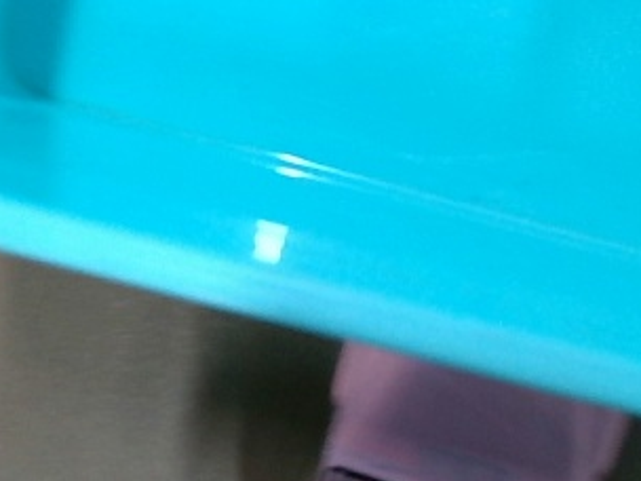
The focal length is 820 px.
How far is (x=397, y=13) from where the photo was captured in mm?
161

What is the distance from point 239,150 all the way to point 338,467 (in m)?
0.071

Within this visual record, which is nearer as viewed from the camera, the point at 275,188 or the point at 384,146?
the point at 275,188

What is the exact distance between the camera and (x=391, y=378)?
0.129 m

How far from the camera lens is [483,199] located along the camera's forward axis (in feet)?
0.524

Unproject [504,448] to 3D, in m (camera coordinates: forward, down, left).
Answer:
(0.124, 0.033, -0.029)

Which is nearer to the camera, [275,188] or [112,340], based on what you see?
[275,188]

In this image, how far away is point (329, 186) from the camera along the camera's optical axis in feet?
0.476

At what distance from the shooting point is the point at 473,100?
159mm

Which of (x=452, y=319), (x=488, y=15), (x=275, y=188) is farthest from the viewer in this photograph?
(x=488, y=15)

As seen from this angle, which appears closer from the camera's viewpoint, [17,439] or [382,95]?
[382,95]

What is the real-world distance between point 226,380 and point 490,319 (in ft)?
0.388

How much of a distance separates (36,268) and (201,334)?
3.7 cm

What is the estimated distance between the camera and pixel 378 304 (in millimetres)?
62

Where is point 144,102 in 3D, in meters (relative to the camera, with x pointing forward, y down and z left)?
(0.170, -0.027, 0.034)

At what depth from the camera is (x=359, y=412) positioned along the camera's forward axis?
0.424 ft

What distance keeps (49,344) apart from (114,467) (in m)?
0.030

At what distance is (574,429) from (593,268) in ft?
0.085

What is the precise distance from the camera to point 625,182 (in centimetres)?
15.5

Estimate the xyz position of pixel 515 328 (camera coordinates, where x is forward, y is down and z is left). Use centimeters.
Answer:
(6.2, 0.7, -1.5)

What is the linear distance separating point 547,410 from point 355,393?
3.1cm

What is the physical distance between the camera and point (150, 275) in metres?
0.064

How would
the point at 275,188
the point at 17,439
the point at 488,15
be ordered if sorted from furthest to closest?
the point at 17,439
the point at 488,15
the point at 275,188
